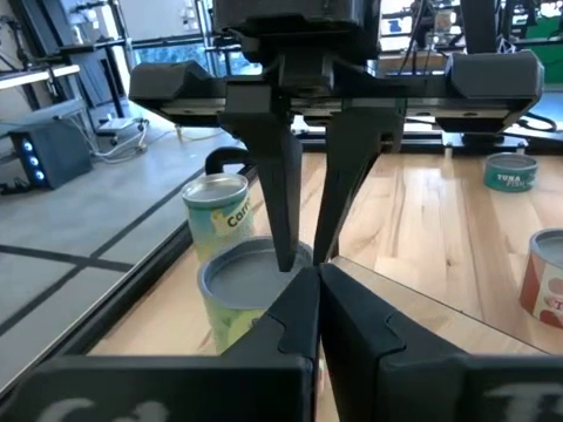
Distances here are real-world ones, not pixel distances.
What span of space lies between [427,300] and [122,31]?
16.337 ft

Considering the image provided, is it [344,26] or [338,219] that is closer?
[344,26]

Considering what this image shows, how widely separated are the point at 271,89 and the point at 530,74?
0.104 m

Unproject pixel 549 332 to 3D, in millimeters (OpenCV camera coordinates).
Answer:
(218, 99, 305)

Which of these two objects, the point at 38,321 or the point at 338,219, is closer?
the point at 338,219

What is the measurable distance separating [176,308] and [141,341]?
0.154 feet

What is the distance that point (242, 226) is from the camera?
1.258 feet

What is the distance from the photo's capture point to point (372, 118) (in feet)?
0.557

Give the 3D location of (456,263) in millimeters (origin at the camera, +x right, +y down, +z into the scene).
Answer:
(183, 54, 395)

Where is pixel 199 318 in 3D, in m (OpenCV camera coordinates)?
(-0.078, 0.103, 0.363)

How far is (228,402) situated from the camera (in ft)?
0.119

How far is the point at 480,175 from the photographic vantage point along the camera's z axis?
573 mm

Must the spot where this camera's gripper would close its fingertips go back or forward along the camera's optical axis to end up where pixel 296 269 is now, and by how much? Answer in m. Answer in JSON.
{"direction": "forward", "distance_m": 0.091}

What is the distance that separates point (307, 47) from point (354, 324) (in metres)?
0.125

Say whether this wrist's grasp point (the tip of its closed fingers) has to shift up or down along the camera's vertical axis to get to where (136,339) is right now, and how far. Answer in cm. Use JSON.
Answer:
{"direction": "down", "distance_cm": 9.8}

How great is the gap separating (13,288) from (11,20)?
277.1 cm

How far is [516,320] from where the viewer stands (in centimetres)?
31.8

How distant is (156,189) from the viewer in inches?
112.58

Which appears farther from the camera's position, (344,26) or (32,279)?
(32,279)

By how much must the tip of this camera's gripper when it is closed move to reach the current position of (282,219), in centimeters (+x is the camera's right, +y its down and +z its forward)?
(-1.0, -1.6, 7.2)

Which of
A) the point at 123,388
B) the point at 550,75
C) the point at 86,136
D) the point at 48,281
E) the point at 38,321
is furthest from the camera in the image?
the point at 550,75

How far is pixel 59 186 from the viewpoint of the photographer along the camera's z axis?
3.168 metres

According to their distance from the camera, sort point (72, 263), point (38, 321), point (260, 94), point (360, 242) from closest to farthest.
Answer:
point (260, 94) → point (360, 242) → point (38, 321) → point (72, 263)

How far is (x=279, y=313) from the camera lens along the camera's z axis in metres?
0.074

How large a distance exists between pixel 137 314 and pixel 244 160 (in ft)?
1.141

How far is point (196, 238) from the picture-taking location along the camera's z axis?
39.1 centimetres

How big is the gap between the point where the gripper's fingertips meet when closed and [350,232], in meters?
0.369
